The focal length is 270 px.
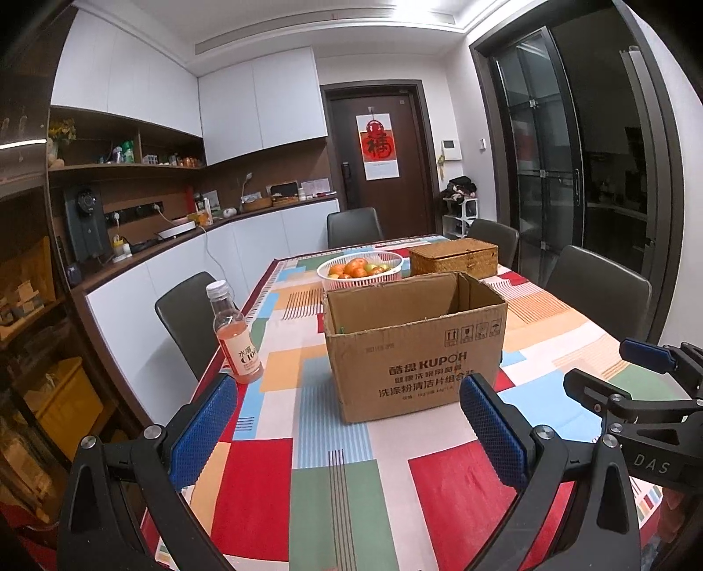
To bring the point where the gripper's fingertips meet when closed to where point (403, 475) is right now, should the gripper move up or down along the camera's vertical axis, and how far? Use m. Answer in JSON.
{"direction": "down", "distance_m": 0.174}

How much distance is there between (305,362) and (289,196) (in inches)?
77.57

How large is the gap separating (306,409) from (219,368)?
24.7 cm

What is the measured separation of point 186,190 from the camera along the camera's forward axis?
1.952 m

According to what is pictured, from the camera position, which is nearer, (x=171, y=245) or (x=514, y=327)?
(x=514, y=327)

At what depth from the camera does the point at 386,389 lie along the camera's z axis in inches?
12.86

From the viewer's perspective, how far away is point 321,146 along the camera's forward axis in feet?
6.839

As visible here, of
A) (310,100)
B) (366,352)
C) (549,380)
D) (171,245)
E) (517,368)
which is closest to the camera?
(366,352)

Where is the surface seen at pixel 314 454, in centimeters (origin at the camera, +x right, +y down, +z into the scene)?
(-4.5, 20.6, 31.3)

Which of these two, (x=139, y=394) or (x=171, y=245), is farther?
(x=171, y=245)

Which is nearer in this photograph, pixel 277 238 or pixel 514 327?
pixel 514 327

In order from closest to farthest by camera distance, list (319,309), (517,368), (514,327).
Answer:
(517,368) < (514,327) < (319,309)

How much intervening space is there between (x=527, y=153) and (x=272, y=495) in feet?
7.108

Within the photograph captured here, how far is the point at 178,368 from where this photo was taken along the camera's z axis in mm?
1043

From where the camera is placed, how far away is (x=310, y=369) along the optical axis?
489 millimetres

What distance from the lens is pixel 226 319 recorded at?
43.3 centimetres

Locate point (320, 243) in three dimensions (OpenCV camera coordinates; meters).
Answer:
(-0.224, -0.446, 2.142)

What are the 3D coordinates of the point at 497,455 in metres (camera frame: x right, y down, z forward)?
(0.052, 0.055, 0.073)

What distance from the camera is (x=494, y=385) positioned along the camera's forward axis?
34.8cm

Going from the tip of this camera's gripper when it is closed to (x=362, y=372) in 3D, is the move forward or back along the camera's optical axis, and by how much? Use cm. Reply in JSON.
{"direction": "forward", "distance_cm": 18.2}

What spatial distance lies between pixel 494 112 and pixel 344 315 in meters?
2.102

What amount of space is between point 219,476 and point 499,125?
239.4cm

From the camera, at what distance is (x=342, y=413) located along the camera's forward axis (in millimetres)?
343

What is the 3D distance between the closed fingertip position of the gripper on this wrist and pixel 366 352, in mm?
174

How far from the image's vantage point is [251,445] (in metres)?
0.333

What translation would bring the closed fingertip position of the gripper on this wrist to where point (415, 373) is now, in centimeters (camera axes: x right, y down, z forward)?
(8.3, 5.8, 18.9)

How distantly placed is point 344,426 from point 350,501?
122 millimetres
